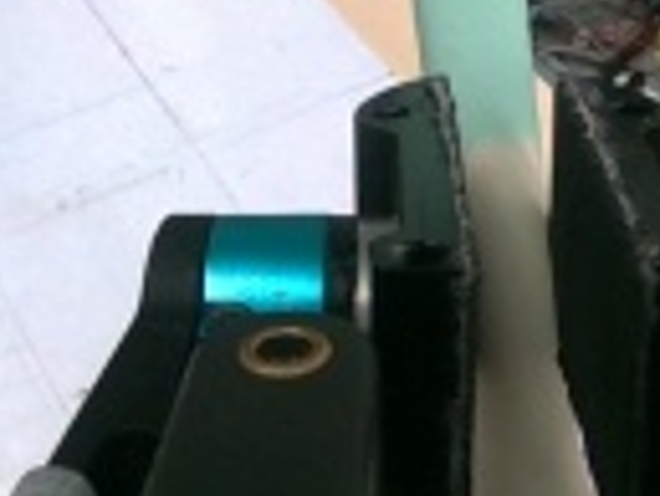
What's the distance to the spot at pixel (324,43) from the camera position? 684 mm
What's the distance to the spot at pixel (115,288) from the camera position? 566 mm
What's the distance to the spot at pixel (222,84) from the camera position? 659 mm
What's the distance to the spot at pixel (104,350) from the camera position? 544 mm
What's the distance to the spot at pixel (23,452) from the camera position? 511 mm
